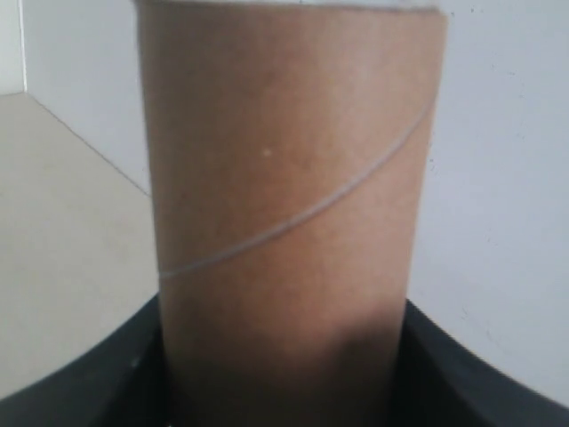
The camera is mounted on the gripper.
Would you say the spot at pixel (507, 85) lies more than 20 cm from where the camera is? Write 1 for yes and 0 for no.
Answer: 1
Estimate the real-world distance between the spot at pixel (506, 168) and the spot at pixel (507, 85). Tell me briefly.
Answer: Roughly 6.1 cm.
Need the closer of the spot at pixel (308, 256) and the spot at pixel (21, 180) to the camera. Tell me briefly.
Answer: Going with the spot at pixel (308, 256).
